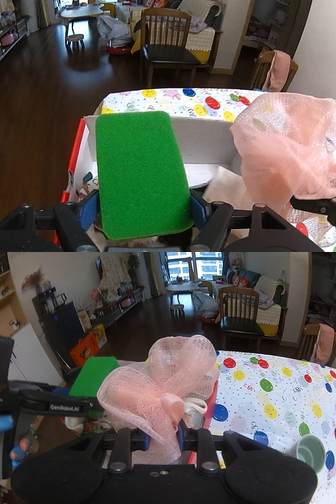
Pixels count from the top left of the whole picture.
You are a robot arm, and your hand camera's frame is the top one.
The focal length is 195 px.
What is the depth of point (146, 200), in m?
0.129
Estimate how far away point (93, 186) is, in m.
0.243
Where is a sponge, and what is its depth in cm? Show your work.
Location: (140, 173)
Edge pixels: (98, 179), (184, 169)
Apparent span = √((184 - 98)² + (179 - 169)²) = 87 px
Physical span ≈ 6.3 cm
Distance from the camera = focal length × physical span / apparent span = 195 × 6.3 / 87 = 14.1 cm
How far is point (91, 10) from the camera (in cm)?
251.1
